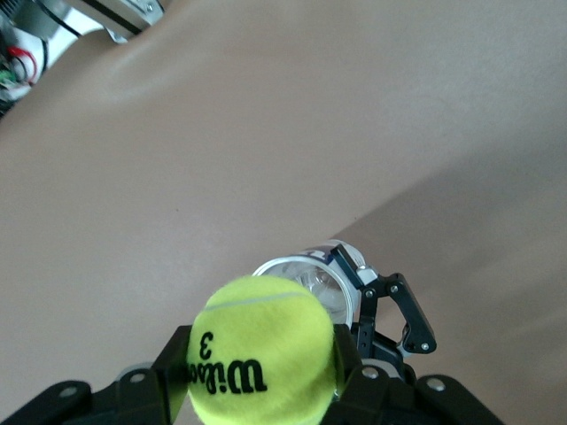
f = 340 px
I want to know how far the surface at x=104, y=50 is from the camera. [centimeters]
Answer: 46.6 centimetres
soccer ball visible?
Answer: No
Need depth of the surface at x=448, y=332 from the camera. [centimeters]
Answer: 41.5 centimetres
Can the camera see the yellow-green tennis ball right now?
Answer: Yes
